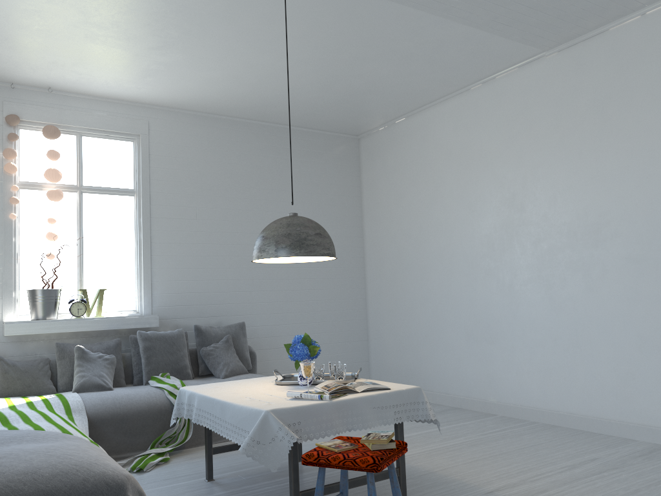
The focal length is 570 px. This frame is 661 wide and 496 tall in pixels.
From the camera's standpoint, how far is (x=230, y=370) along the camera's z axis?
6.05 metres

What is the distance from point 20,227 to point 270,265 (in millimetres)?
2884

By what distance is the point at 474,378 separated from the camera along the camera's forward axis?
21.3 feet

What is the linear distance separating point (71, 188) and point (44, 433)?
11.2 feet

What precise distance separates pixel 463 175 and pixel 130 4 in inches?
154

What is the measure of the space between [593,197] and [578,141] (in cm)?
56

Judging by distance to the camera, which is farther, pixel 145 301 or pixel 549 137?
pixel 145 301

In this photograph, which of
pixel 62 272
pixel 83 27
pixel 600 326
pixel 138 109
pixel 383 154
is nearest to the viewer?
pixel 83 27

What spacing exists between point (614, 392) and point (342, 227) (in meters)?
4.16

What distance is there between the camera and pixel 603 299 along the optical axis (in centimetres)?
519

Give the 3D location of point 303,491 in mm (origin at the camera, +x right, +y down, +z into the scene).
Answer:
(-154, 1310, 3213)

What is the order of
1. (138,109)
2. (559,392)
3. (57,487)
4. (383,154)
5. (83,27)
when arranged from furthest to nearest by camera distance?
(383,154), (138,109), (559,392), (83,27), (57,487)

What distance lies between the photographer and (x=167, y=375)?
583cm

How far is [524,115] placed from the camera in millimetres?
5927

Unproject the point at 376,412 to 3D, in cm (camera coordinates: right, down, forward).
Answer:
(28, 93, 347)

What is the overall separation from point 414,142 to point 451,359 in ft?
9.08

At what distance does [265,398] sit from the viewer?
11.7 feet

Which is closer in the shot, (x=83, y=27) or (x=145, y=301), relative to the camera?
(x=83, y=27)

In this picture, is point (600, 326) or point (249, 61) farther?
point (249, 61)

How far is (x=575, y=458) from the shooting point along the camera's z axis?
174 inches

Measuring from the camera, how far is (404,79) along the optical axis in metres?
6.27

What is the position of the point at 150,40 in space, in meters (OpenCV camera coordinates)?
(-1.61, -1.95, 5.11)

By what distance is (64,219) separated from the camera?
6194mm
